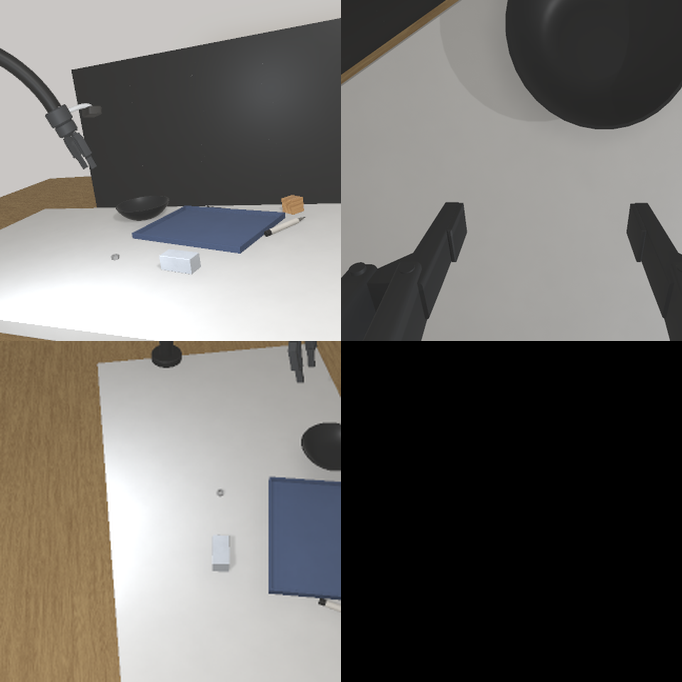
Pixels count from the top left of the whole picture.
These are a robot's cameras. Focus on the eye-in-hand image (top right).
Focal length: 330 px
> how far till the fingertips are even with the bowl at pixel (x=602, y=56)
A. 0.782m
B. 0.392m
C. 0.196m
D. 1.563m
C.
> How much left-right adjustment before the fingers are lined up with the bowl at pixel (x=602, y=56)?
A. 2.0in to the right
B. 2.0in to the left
A.
